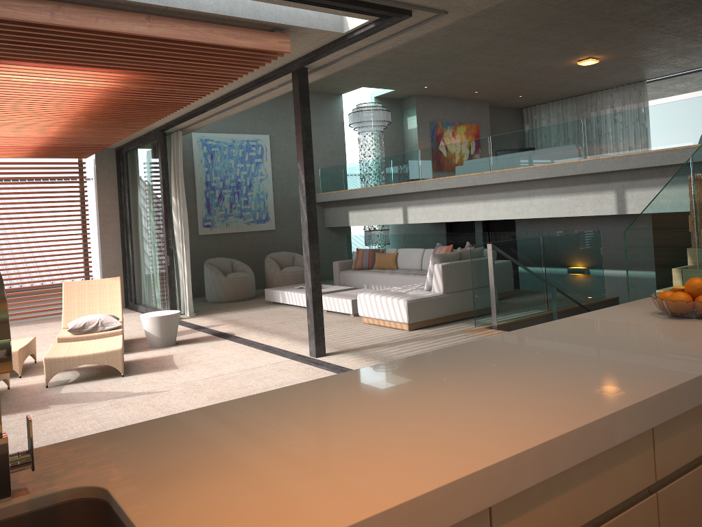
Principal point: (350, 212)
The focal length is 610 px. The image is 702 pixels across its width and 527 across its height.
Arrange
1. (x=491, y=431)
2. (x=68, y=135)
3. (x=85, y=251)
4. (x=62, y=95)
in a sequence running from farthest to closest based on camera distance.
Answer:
(x=85, y=251), (x=68, y=135), (x=62, y=95), (x=491, y=431)

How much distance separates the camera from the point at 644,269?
5.45 metres

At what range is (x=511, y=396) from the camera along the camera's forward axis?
158 cm

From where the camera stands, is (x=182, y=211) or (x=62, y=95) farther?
(x=182, y=211)

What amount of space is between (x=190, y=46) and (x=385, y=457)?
3.97m

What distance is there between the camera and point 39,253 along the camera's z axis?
14.2m

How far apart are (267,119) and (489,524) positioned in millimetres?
12401

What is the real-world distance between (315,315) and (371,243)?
7258 mm

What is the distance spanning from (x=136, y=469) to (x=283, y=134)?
12.3m

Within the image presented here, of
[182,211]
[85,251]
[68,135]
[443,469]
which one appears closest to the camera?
[443,469]

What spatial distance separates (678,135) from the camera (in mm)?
7295

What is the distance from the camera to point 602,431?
1.39m

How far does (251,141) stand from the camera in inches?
506

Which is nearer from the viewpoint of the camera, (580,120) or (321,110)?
(580,120)

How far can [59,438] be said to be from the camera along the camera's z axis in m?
4.24

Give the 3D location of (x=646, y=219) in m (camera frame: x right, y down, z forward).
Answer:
(2.69, 0.06, 5.52)

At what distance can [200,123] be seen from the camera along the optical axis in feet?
30.1

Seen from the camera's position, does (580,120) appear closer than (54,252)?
Yes

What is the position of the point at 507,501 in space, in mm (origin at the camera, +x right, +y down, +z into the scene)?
(316, 583, 1222)

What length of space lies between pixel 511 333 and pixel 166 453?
57.9 inches

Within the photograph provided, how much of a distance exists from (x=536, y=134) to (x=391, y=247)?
4.64m

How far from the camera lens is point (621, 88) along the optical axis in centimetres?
1547

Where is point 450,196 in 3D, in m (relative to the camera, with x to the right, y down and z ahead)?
(1.74, -0.28, 10.57)
